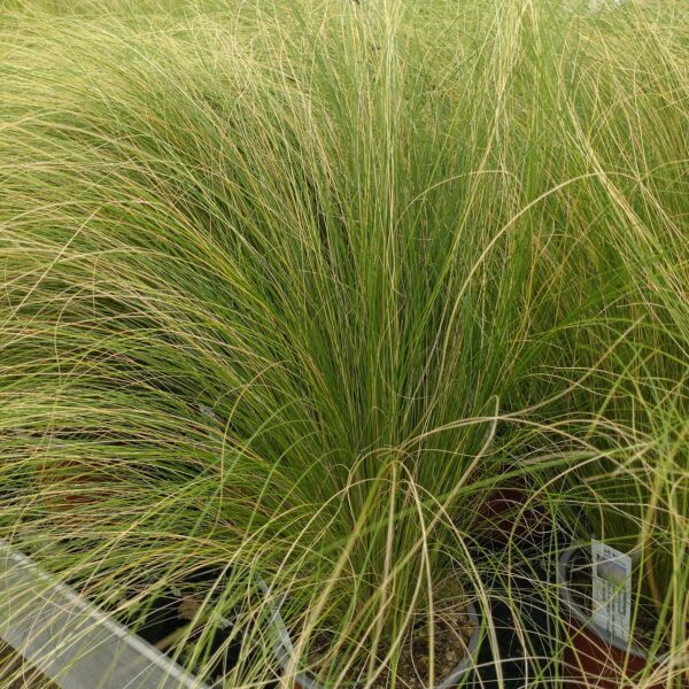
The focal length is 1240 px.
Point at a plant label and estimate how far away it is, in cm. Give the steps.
Location: (611, 589)
Edges: (604, 543), (620, 640)
Span in pixels = sqrt((620 - 604)**2 + (640 - 543)**2) = 98 px
Real span ~ 9.0 cm
Depth = focal length * real span / span in pixels = 1240 * 9.0 / 98 = 113.9 cm
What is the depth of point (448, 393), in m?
1.204
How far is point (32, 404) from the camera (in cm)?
124.9
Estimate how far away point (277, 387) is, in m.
1.231
